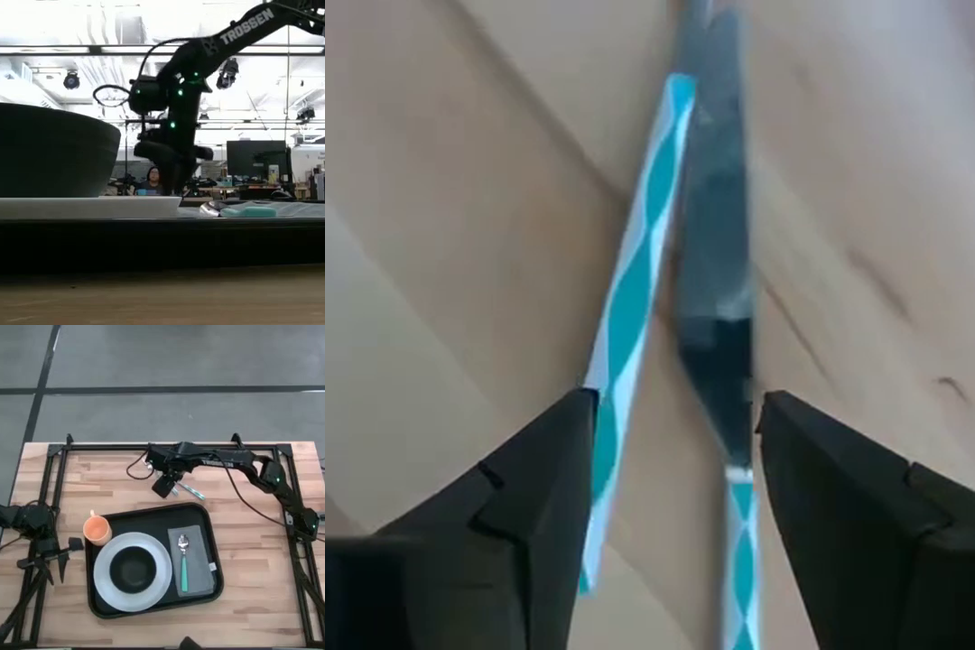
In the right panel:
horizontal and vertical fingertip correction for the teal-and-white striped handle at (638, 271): 1 centimeter left, 2 centimeters up.
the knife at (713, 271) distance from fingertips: 4 centimeters.
